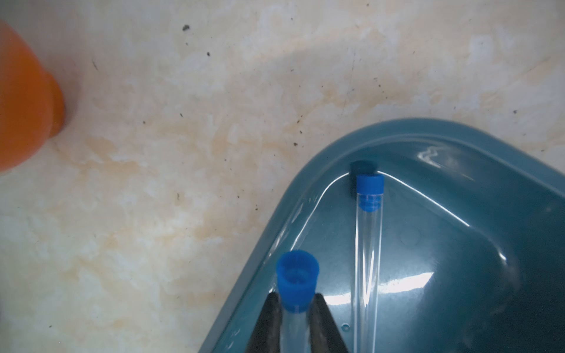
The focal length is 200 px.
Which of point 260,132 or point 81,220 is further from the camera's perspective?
point 81,220

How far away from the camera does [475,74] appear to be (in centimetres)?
11.1

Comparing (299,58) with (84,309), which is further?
(84,309)

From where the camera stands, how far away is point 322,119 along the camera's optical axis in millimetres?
124

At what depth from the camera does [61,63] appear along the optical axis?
13.7 centimetres

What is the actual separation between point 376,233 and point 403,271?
0.03 meters

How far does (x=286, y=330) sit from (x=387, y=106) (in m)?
0.12

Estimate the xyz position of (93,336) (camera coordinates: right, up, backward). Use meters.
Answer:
(-0.169, -0.121, -0.170)

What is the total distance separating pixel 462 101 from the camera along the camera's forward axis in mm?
114

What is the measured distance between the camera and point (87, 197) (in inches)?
5.86

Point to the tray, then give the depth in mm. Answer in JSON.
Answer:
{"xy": [459, 213], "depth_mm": 119}

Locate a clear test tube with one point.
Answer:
(297, 281)

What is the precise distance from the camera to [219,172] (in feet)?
0.45

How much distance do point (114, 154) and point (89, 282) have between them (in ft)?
0.34

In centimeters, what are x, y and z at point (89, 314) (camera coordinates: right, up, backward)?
(-16.8, -10.0, -16.6)

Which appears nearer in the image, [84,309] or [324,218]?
[324,218]

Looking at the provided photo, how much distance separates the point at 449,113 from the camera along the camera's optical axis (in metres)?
0.12

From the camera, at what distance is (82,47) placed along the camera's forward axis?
0.438ft

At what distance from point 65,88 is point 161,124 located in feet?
0.25
